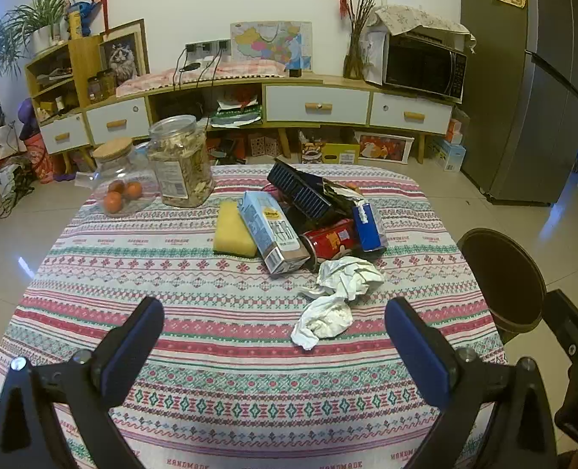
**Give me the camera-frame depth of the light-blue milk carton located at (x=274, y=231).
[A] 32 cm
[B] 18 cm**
A

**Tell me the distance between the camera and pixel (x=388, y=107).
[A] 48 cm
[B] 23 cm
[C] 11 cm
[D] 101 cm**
D

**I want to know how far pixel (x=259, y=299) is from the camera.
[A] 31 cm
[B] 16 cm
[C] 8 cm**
A

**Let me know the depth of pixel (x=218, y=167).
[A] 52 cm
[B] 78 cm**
A

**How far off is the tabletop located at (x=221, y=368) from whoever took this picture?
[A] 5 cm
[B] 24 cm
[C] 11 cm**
B

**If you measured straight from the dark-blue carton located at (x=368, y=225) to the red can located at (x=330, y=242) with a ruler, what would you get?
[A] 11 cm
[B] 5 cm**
B

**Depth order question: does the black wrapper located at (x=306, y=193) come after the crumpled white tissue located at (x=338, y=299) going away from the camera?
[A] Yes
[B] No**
A

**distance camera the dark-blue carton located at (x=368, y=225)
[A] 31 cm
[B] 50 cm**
A

